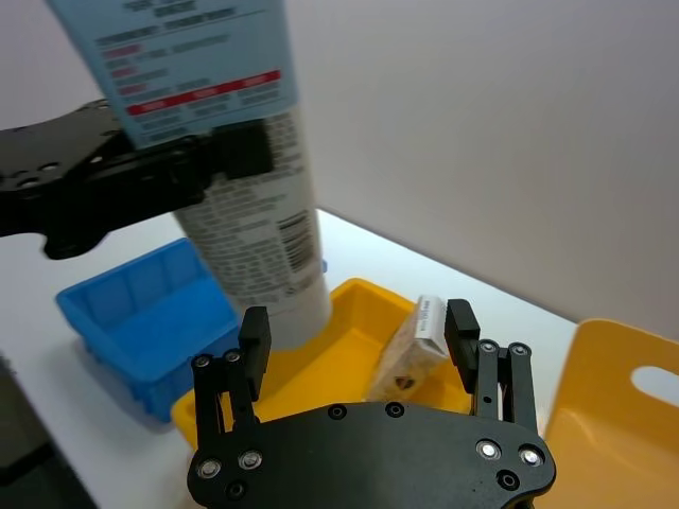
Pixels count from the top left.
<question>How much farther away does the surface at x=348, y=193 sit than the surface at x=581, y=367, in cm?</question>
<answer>31.1</answer>
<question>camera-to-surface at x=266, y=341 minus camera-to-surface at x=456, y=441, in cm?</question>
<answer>6.7</answer>
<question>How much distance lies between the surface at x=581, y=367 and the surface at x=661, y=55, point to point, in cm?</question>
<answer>29.4</answer>
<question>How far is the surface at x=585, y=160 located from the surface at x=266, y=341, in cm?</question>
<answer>43.4</answer>
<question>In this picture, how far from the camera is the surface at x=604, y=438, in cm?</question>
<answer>39.1</answer>
